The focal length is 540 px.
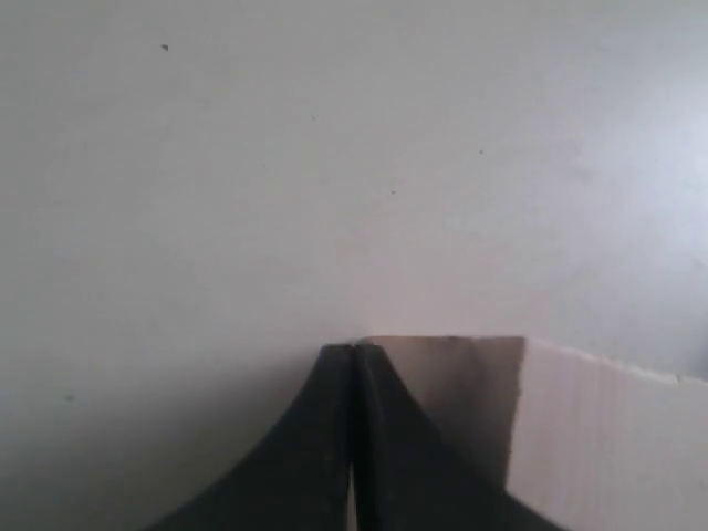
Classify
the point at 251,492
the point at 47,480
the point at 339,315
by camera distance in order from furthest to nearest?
the point at 339,315 → the point at 47,480 → the point at 251,492

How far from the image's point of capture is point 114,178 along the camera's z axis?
0.154 m

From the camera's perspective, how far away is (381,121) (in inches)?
7.29

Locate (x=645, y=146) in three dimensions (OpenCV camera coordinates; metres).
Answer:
(0.119, -0.038, 0.223)

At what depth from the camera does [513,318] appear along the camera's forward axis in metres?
0.189

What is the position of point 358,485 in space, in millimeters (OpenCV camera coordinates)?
(1, 44, 99)

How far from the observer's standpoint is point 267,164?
169mm

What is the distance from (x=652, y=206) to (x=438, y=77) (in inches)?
4.00

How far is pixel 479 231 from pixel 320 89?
0.073 meters

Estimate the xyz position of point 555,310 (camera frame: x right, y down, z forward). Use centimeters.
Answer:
(7.3, 2.5, 19.5)

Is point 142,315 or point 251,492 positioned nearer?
point 251,492

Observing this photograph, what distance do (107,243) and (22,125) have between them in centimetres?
3.9

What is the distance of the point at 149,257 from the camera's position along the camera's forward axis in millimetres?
153

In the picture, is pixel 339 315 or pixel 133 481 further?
pixel 339 315

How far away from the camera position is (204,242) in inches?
6.24

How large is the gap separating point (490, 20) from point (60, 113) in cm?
15.3

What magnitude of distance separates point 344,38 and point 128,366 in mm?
124

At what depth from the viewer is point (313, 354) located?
163 millimetres

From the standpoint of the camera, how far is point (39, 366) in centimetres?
13.9

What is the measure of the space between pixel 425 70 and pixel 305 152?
0.056 meters

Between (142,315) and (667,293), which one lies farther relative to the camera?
(667,293)

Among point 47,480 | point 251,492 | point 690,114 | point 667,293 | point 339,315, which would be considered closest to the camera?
point 251,492

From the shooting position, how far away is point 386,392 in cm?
9.3
